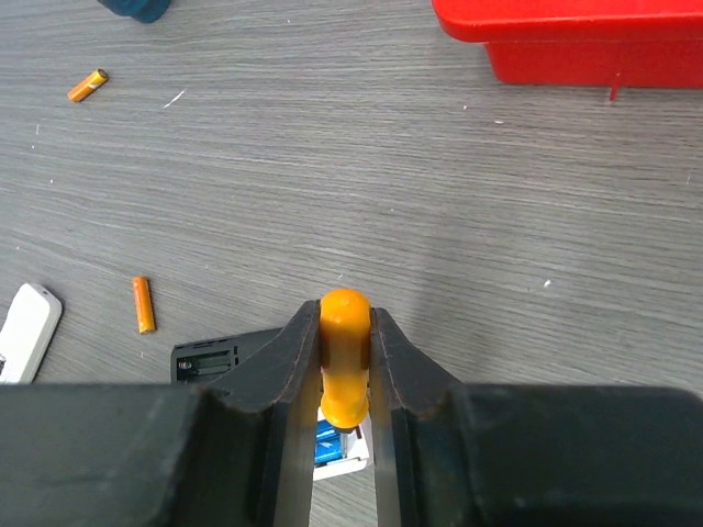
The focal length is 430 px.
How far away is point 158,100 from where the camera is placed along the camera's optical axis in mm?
351

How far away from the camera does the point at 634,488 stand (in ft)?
0.095

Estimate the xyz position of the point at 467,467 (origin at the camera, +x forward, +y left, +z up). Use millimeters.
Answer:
(30, -8, -14)

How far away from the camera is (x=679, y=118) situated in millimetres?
197

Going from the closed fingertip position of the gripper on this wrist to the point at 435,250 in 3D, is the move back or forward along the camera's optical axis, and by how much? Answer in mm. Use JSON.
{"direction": "forward", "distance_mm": 86}

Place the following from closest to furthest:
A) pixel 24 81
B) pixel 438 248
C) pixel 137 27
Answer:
pixel 438 248
pixel 137 27
pixel 24 81

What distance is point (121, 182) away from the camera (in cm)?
35.5

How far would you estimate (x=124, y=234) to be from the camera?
34.4 cm

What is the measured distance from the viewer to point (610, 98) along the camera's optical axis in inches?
7.82

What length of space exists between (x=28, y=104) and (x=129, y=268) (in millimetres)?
250

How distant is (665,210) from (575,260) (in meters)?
0.044

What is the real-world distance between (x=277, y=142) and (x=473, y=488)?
0.945 ft

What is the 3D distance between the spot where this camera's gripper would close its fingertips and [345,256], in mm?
111

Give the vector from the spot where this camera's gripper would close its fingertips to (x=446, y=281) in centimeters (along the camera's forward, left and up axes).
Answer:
(8.1, -5.3, 0.8)

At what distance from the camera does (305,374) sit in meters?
0.087

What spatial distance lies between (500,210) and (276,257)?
0.140 metres

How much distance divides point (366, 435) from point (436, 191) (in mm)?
139

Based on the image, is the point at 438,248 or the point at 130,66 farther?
the point at 130,66

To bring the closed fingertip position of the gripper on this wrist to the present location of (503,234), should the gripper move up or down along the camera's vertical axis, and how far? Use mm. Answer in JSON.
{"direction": "up", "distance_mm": 33}

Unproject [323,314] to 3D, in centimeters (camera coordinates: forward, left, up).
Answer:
(12.8, 0.9, -1.5)

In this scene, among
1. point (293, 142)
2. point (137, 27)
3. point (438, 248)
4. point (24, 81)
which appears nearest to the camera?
point (438, 248)

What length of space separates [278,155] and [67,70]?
284mm

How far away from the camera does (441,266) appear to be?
23.3cm

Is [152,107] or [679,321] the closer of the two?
[679,321]

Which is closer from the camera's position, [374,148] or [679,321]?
[679,321]

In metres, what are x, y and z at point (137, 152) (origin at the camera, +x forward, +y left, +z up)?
(0.353, 0.178, 0.092)

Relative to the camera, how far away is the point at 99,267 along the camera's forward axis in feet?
1.150
